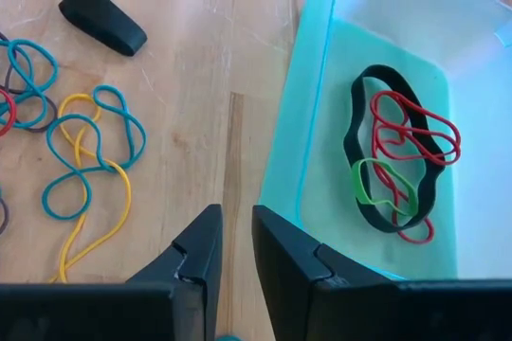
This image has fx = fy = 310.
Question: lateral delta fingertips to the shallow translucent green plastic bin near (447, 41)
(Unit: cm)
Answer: 21.0cm to the right, approximately.

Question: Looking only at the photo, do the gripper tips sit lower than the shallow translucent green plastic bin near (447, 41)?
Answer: Yes.

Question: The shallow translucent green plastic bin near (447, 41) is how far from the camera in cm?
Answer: The camera is 29.0cm from the shallow translucent green plastic bin near (447, 41).

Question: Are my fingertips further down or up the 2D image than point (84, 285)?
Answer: In the 2D image, the fingertips appear further up.

